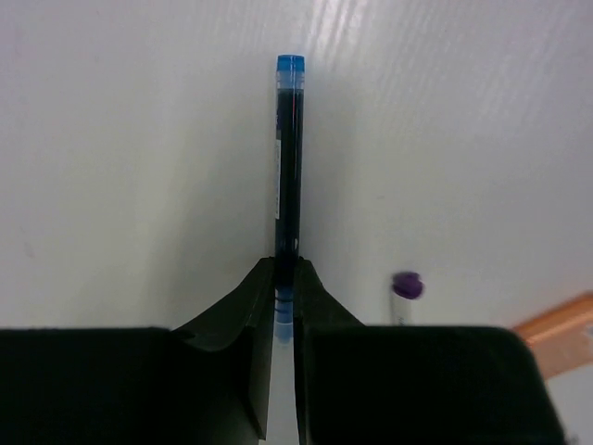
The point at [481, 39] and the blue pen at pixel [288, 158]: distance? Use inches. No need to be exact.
3in
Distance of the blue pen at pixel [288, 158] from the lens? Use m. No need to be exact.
0.13m
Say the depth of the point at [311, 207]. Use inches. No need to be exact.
6in
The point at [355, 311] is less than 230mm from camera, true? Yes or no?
yes
